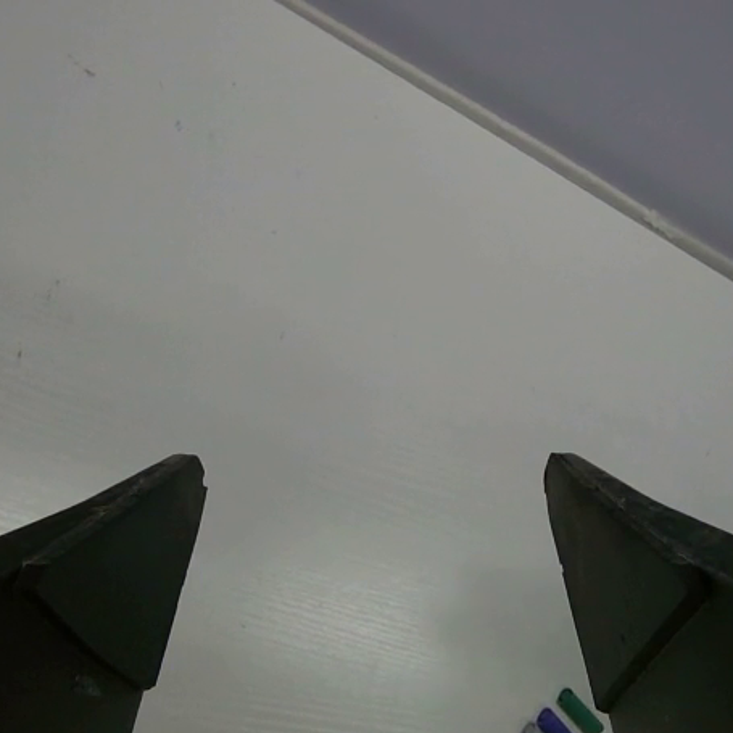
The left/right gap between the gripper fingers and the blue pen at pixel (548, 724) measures 9.4 centimeters to the right.
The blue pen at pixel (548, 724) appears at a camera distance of 36.6 centimeters.
